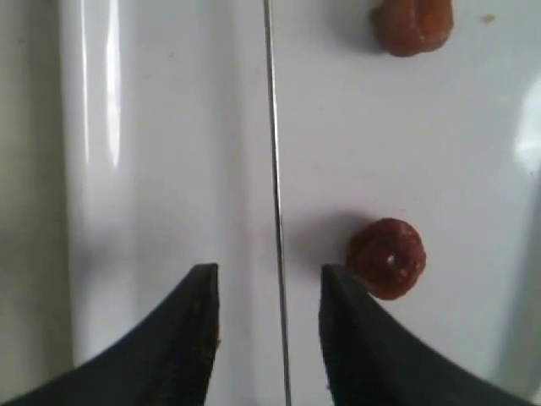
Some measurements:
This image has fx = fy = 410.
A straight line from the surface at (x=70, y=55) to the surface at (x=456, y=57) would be 0.128 meters long.
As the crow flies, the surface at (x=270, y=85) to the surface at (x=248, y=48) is 0.014 meters.
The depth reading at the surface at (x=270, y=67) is 0.140 meters.
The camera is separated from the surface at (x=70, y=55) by 0.127 meters.
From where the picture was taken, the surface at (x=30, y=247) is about 0.145 meters away.
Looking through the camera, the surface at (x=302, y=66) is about 0.141 meters away.
